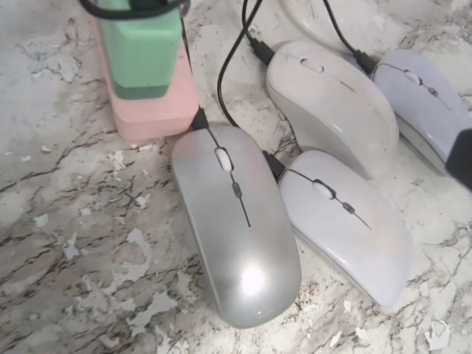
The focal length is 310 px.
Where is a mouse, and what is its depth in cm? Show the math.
Pixel: (235, 208)
Opposite edges: (210, 126), (268, 320)
Size in the image = sqrt((268 - 210)**2 + (320 - 126)**2) = 202 px
Physical size ~ 10.5 cm
Depth = focal length * physical size / size in the image = 310 * 10.5 / 202 = 16.1 cm
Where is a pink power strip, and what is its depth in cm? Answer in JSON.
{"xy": [147, 119], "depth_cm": 16.0}
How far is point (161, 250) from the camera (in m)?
0.177
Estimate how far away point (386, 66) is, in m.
0.233
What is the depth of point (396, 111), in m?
0.228
